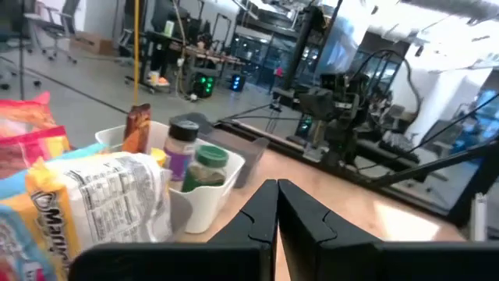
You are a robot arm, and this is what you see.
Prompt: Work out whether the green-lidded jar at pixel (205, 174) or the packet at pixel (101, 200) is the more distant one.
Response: the green-lidded jar

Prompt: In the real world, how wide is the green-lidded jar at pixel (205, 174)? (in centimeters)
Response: 4.7 cm

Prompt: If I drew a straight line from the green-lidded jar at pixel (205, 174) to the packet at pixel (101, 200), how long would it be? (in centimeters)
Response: 17.1 cm

